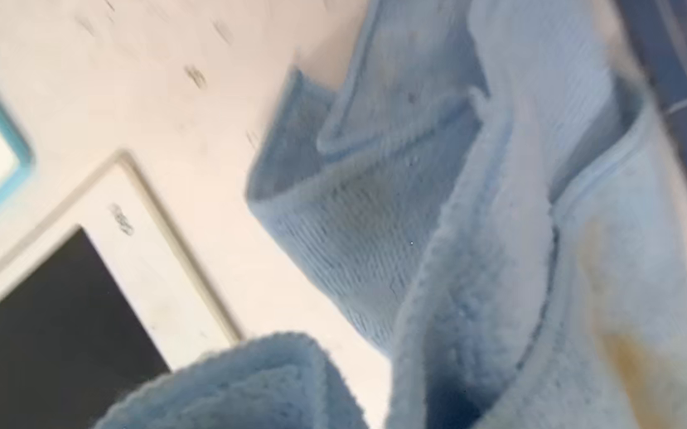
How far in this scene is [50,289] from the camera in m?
0.219

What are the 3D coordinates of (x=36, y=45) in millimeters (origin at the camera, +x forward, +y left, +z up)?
(211, 111, 58)

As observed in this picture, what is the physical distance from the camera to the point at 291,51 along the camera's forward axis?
18.8 centimetres

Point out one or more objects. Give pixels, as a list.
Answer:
- light blue cloth (487, 301)

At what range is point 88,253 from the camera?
21.4 cm

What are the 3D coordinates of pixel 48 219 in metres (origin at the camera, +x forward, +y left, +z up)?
(0.217, 0.109, -0.001)

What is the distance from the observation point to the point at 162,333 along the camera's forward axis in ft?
0.689

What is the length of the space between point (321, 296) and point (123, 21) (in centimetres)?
11.5

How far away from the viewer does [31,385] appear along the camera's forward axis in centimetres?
22.5

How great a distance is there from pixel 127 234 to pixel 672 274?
0.182 m

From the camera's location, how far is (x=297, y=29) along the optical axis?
0.187 m

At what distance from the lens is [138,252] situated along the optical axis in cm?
20.9

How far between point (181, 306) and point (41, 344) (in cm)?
6.1

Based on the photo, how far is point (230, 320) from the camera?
8.02 inches

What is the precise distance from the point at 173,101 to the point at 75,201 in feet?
0.171
